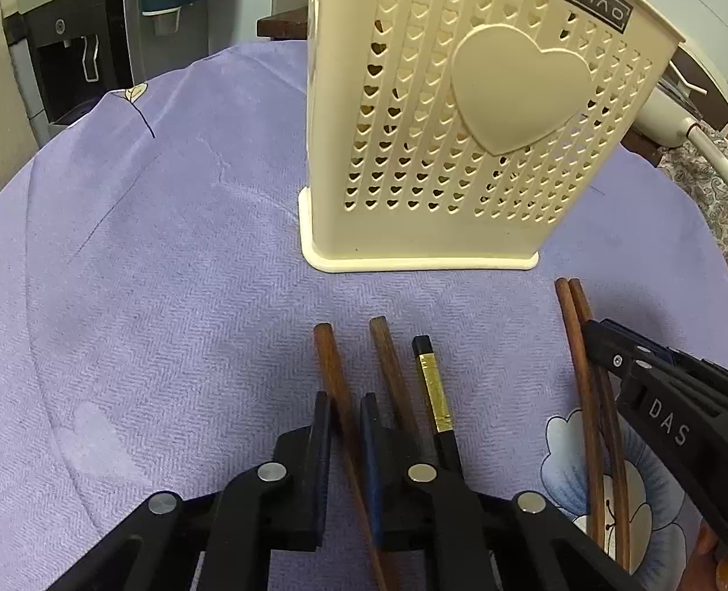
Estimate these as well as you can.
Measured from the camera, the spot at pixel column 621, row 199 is 27 cm away.
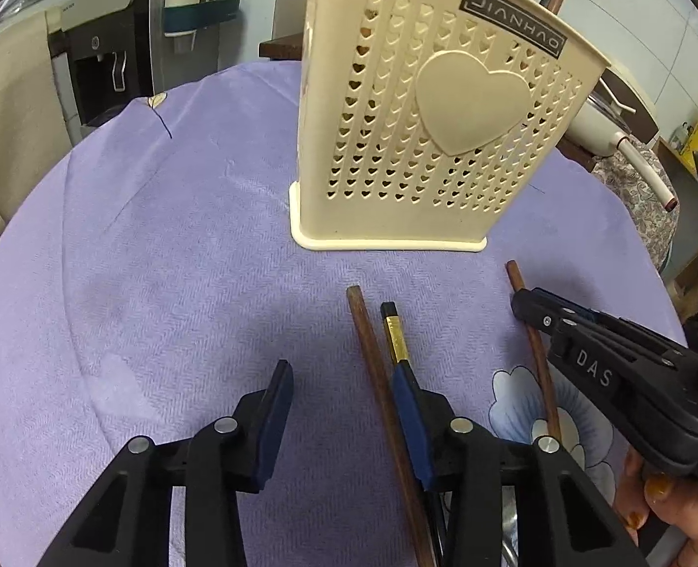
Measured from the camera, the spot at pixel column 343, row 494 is 10 cm away.
